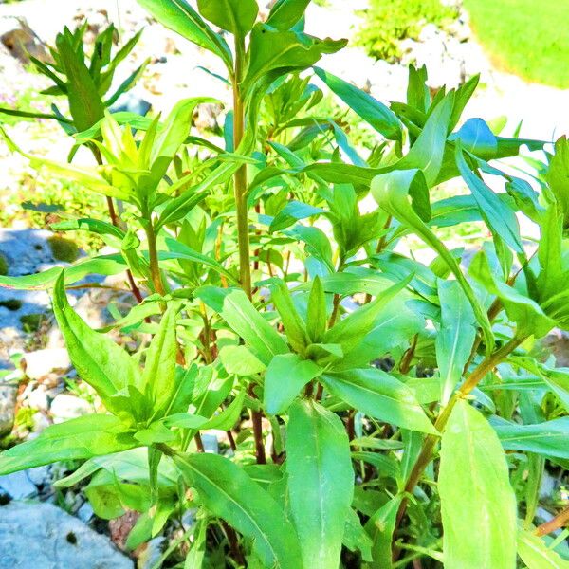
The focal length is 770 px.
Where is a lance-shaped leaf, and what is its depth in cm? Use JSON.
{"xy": [413, 215], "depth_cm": 39.4}
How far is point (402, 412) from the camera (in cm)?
43.8
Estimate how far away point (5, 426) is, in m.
0.819
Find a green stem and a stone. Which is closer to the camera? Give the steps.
Green stem: pixel (241, 178), depth ≈ 50.7 cm
Stone: pixel (45, 362), depth ≈ 91.1 cm
Depths: 50.7 < 91.1
Closer: green stem
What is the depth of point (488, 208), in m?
0.446
